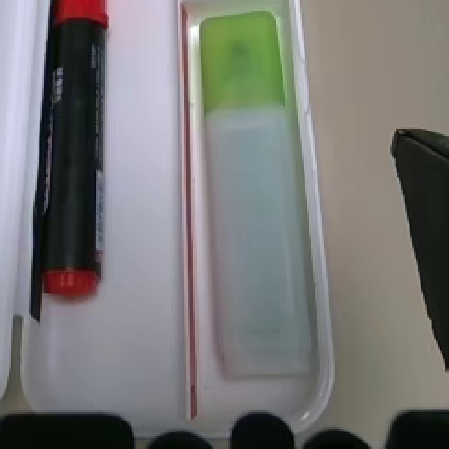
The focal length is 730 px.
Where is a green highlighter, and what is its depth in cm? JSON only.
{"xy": [253, 149], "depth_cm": 23.2}
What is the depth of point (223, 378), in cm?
20.4
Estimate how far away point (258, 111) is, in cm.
23.7
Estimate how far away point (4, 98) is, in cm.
24.2
